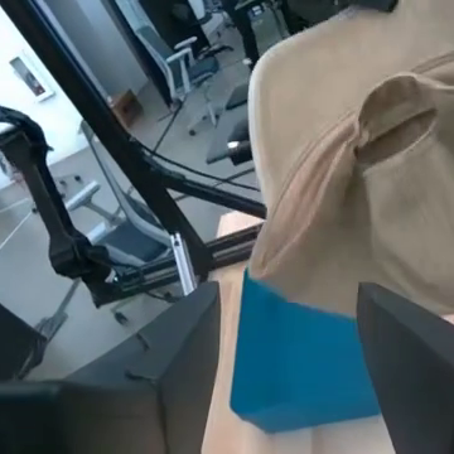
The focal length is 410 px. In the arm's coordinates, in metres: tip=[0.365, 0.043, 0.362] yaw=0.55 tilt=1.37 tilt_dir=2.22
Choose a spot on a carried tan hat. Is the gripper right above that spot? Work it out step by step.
Carried tan hat: pixel (447, 177)
Spot straight below the gripper: below the image
Error right in the image: about 0.072 m
Error up in the image: about 0.104 m
Image right, in the arm's axes = (cos(yaw), sin(yaw)) = (cos(0.55), sin(0.55)) = (0.853, 0.523)
Image up, in the arm's axes = (-sin(yaw), cos(yaw)) = (-0.523, 0.853)
Move = error right * image right + error up * image up = 0.072 * (0.853, 0.523) + 0.104 * (-0.523, 0.853) = (0.007, 0.126) m
New position = tip + move = (0.365, 0.043) + (0.007, 0.126) = (0.372, 0.169) m
Length of the move = sqrt(0.007^2 + 0.126^2) = 0.126 m
Lined up (within 0.02 m)? 0.126 >= 0.02, so no
